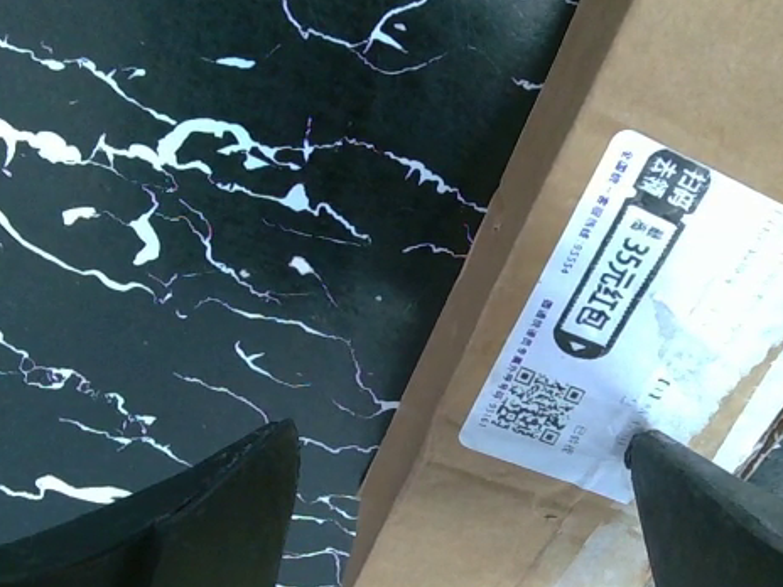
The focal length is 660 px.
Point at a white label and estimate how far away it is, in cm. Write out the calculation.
Location: (682, 277)
Opposite edges: (597, 493), (755, 191)
Apparent size = sqrt((755 - 597)**2 + (493 - 191)**2) = 341 px
True size ~ 7.4 cm
Depth = focal length * true size / apparent size = 660 * 7.4 / 341 = 14.3 cm
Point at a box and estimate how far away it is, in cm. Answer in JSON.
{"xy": [756, 130], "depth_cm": 11.7}
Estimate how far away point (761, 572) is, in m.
0.09
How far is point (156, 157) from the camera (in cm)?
19.1
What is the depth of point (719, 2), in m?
0.11
